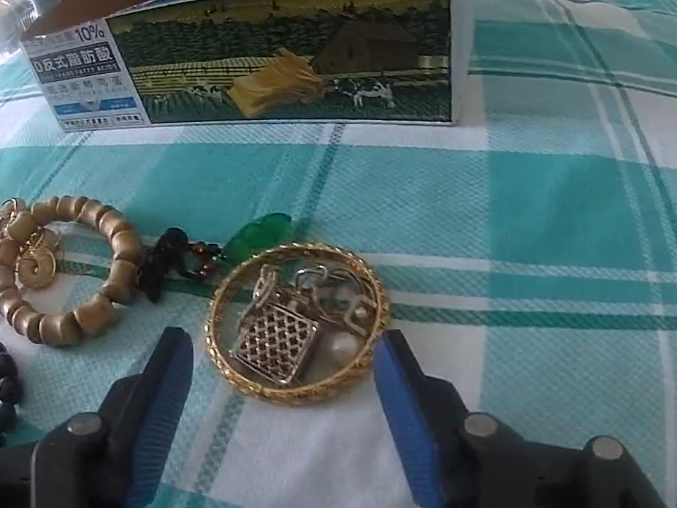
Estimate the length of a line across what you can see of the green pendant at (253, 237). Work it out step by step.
Physical span ≈ 3.2 cm
Edge pixels: (222, 251), (292, 221)
Apparent span = sqrt((292 - 222)^2 + (251 - 221)^2) = 76 px
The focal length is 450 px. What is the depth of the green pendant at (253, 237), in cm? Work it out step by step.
Depth = focal length * physical span / apparent span = 450 * 3.2 / 76 = 18.9 cm
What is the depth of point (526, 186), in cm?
18.5
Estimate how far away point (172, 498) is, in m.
0.121
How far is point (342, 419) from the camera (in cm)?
13.3
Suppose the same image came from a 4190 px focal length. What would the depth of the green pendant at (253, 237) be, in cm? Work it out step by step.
Depth = focal length * physical span / apparent span = 4190 * 3.2 / 76 = 176.4 cm
